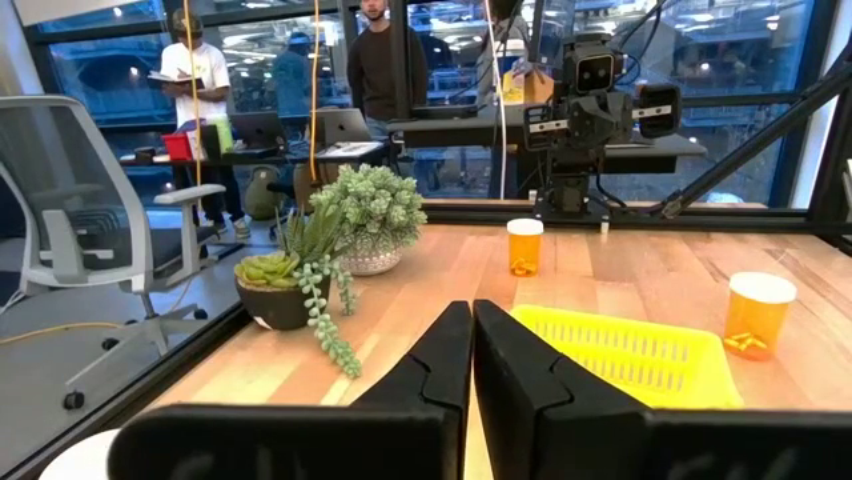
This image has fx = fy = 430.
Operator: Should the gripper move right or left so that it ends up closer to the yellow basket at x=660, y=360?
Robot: Right.
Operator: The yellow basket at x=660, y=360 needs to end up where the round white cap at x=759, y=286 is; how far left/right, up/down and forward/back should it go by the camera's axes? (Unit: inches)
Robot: 4.0 inches right, 2.2 inches up, 1.2 inches forward.
